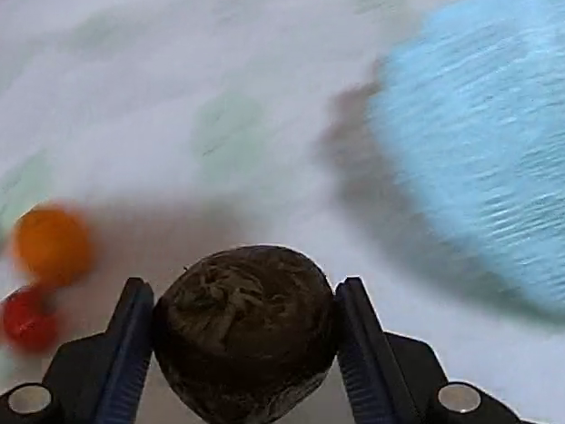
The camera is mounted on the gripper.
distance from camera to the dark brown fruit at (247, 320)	10.5cm
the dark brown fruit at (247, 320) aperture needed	4.0cm
